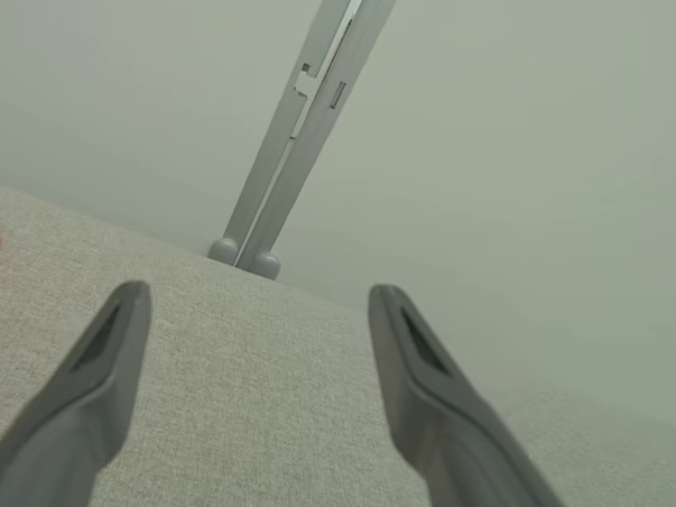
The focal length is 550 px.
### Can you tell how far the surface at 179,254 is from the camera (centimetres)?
It's roughly 44.0 cm from the lens.

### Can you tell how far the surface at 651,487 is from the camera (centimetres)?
It's roughly 47.0 cm from the lens.

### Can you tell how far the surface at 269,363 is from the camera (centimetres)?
It's roughly 35.5 cm from the lens.

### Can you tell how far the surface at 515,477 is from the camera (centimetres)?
It's roughly 7.1 cm from the lens.

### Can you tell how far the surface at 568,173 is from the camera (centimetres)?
It's roughly 83.6 cm from the lens.

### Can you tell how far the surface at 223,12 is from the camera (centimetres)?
It's roughly 65.2 cm from the lens.

